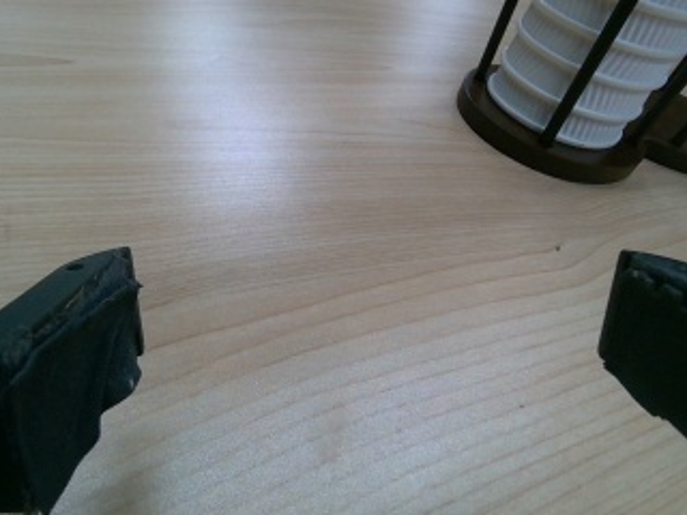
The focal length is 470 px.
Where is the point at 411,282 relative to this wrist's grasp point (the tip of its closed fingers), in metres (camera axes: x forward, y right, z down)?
(0.052, 0.019, 0.002)

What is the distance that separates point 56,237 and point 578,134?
236 mm

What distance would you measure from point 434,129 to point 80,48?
0.18 meters

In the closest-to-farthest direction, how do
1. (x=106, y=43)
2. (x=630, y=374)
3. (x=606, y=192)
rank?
(x=630, y=374), (x=106, y=43), (x=606, y=192)

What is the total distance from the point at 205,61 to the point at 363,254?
0.15m

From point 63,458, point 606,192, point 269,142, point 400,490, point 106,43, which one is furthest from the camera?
point 606,192

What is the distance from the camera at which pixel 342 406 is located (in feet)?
0.41

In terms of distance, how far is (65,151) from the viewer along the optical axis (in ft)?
0.54

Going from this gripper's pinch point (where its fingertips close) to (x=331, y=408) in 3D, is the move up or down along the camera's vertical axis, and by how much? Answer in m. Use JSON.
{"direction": "down", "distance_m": 0.034}

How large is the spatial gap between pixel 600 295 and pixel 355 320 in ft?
0.34

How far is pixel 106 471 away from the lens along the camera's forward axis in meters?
0.10

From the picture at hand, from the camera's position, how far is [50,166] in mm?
159

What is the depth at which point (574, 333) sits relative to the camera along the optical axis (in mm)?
167

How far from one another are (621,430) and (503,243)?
78mm

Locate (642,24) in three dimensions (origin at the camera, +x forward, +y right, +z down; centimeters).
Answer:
(20.2, 12.7, -9.9)

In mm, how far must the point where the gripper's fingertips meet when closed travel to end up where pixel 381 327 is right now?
38

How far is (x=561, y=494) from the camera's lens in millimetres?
124

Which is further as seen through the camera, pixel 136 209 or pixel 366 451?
pixel 136 209

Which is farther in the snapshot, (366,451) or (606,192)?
(606,192)

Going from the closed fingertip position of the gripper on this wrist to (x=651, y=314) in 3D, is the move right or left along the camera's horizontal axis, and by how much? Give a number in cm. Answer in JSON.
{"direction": "right", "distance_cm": 4.8}

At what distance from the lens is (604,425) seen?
0.14m

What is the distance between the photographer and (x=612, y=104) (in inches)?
8.98

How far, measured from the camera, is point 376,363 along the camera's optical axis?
13.8 centimetres

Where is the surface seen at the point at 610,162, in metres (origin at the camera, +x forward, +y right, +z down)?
(0.245, 0.137, -0.049)

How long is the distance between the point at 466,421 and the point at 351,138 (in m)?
0.14

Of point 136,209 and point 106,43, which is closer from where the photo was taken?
point 136,209

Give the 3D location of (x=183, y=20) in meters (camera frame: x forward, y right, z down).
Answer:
(0.264, -0.093, -0.138)
